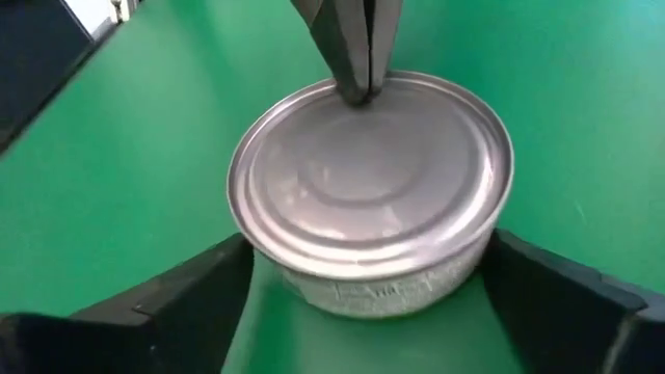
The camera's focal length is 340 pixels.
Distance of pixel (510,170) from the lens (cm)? Looks like 8.9 centimeters.
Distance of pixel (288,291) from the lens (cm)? Looks like 11.4 centimeters.
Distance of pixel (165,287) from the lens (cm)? Looks like 6.9 centimeters.
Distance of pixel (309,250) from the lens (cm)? Looks like 8.7 centimeters.
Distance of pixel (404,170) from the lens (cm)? Looks like 9.6 centimeters.
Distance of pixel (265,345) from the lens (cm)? Looks like 10.5 centimeters.
